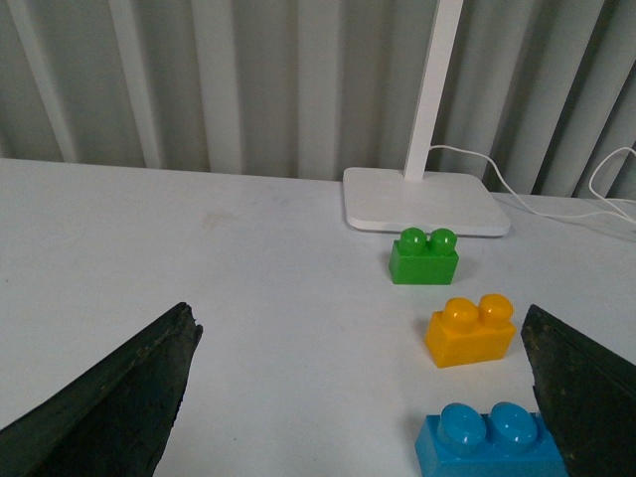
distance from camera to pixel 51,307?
About 376mm.
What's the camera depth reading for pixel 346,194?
About 560mm.
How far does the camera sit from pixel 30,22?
About 548mm.
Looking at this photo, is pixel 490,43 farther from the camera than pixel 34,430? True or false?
True.
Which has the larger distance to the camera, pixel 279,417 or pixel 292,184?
Pixel 292,184.
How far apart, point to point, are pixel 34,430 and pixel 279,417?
About 252mm.
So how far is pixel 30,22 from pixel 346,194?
About 501mm.
